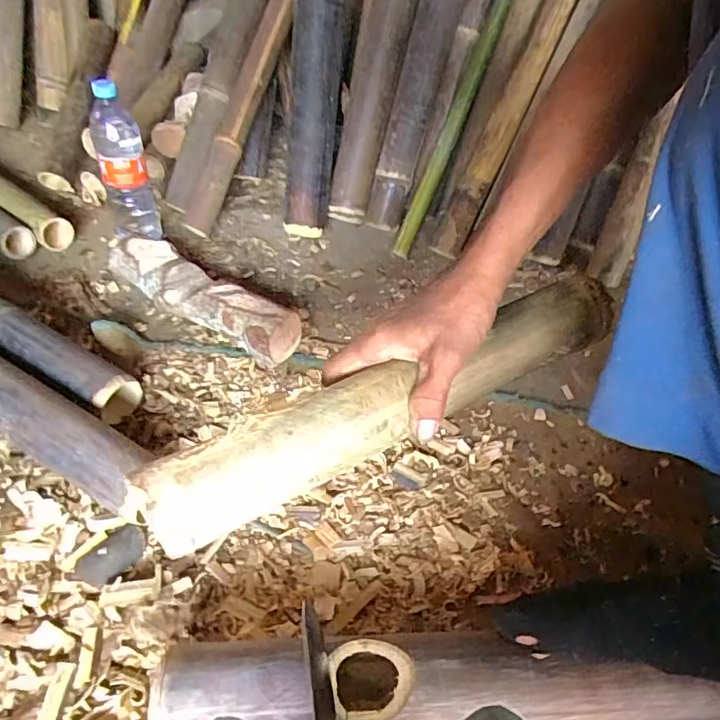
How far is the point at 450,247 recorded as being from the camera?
35.36 inches

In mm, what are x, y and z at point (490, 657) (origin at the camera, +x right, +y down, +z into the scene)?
(107, 243, 414)

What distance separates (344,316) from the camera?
81.7 cm

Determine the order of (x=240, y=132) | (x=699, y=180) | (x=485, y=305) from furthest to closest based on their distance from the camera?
1. (x=240, y=132)
2. (x=485, y=305)
3. (x=699, y=180)

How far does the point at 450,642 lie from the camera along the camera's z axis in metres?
0.425

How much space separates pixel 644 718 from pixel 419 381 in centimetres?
32.8

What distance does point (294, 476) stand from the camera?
0.371m

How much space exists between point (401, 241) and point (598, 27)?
1.725ft

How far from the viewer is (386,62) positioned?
91.4cm

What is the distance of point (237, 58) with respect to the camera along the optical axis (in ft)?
2.929

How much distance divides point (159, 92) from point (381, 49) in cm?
42.9

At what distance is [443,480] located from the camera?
2.018ft

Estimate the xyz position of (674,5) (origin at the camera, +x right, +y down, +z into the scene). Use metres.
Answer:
(0.196, -0.218, 0.352)

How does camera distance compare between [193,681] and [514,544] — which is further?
[514,544]

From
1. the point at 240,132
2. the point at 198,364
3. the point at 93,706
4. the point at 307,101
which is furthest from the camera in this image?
the point at 240,132

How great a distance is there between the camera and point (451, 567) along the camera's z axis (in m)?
0.537

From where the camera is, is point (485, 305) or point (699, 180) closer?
point (699, 180)

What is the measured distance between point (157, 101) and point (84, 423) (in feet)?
2.352

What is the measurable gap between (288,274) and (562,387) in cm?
44.8

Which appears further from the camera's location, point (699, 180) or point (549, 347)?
point (549, 347)

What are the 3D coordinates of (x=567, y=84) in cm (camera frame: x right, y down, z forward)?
(14.7, -19.2, 39.6)

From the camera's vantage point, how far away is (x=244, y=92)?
927 millimetres

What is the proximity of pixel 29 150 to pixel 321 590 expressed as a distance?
108.1 cm
